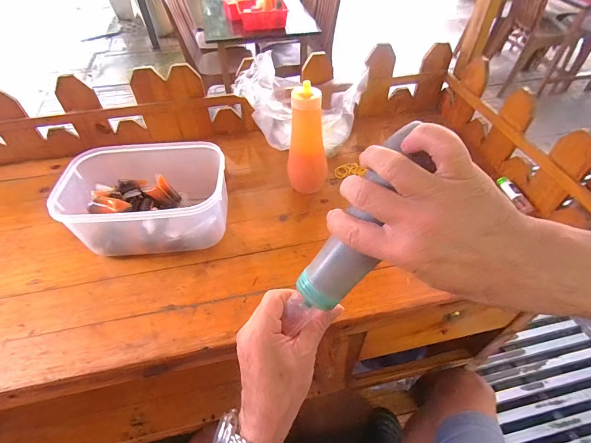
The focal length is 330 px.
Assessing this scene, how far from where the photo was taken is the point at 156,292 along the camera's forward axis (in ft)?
1.491

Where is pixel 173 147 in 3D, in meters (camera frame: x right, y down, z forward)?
(-0.189, -0.114, 0.516)

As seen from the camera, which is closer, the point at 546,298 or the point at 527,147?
the point at 546,298

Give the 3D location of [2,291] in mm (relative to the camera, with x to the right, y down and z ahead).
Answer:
(-411, 99, 462)

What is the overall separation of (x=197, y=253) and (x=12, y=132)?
0.455 m

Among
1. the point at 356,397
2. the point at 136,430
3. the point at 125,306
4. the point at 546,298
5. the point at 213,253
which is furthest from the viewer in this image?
the point at 356,397

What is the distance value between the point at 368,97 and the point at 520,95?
0.280 meters

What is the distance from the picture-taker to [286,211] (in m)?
0.552

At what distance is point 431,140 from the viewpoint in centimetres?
20.5

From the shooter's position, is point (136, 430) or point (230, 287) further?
point (136, 430)

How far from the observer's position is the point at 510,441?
3.338ft

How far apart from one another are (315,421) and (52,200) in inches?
40.49

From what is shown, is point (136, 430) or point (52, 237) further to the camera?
point (136, 430)

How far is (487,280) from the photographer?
213mm

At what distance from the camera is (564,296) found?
20.3cm

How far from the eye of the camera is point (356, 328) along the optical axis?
1.485ft

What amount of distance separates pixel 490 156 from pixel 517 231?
0.511 metres

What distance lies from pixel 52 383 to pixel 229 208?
33.2cm

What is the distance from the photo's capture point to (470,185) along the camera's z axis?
210mm

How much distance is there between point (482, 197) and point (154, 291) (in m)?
0.418

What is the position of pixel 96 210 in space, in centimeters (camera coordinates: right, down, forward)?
(-28.7, -1.5, 47.8)

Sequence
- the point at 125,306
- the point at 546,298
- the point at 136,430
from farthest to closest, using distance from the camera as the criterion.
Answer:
the point at 136,430, the point at 125,306, the point at 546,298

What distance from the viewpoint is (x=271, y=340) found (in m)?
0.295
